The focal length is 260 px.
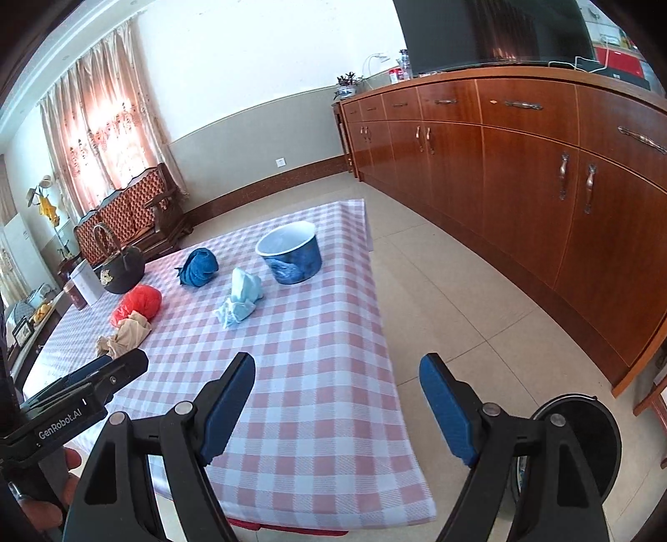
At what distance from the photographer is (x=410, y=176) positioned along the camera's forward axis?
1287mm

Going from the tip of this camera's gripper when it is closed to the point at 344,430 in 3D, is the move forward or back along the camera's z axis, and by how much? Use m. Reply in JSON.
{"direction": "forward", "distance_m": 0.033}

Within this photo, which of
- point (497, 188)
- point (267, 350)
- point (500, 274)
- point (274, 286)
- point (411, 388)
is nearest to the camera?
point (267, 350)

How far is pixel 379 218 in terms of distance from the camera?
1473 mm

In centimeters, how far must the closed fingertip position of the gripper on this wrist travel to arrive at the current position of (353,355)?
9.4

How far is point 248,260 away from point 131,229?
2678 millimetres

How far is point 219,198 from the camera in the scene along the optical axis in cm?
242.8

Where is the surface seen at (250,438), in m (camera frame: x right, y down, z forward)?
(-0.067, 0.120, 0.169)

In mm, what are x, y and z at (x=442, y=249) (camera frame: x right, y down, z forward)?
(481, -168, 1082)

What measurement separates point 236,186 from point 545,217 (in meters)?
2.656

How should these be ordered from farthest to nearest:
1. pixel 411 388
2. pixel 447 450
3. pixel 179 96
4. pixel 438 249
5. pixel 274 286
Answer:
1. pixel 179 96
2. pixel 438 249
3. pixel 411 388
4. pixel 447 450
5. pixel 274 286

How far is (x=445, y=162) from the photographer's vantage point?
0.937 m

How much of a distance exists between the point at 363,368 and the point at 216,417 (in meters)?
0.159

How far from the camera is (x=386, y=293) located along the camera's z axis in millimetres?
952

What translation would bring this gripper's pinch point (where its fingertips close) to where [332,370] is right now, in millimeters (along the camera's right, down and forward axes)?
(-4, 33, 76)

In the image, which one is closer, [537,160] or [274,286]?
[274,286]

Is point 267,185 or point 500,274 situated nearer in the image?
point 500,274

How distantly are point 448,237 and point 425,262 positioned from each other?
0.780ft

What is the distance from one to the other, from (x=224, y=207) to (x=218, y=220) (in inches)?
8.77

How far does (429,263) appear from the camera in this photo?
1027 mm

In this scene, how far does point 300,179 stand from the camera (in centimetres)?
255.2

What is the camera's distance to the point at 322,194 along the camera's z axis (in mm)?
2110

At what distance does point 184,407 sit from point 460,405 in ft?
0.309

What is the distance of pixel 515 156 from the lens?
1.845 ft

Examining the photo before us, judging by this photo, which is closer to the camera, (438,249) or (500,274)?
(500,274)

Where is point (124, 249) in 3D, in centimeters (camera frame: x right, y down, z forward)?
(-52.8, -9.4, 47.4)

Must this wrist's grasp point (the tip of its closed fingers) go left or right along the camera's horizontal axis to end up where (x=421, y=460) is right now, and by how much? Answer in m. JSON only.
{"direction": "right", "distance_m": 0.195}
